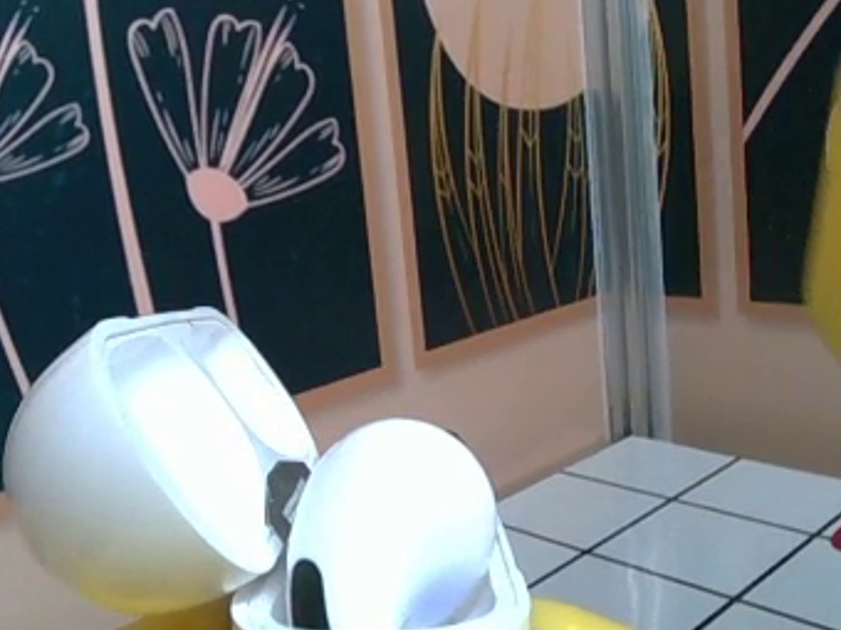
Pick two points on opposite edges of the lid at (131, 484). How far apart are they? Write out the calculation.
Actual span ≈ 2.5 cm
Edge pixels: (35, 555), (276, 378)
Span in pixels = sqrt((276 - 35)^2 + (555 - 378)^2) = 299 px
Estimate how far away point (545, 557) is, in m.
0.614
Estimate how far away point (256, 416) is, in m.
0.084
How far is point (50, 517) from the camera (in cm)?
7.5
